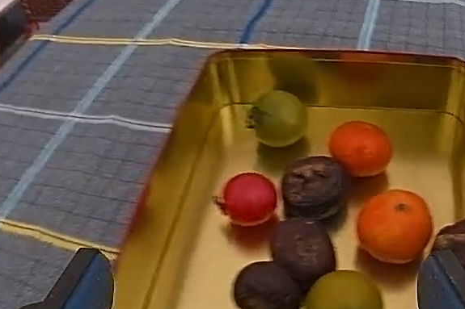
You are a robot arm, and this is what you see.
> Is the green tomato at column 281, row 120 too wide relative to a 67 millimetres gripper opening?
No
> Tell me the move, in the camera's own directions (left/right, up/down, forward/back), that brings the red cherry tomato at column 249, row 197 to where the green tomato at column 281, row 120 is.
18 millimetres to the right, 41 millimetres up, 42 millimetres forward
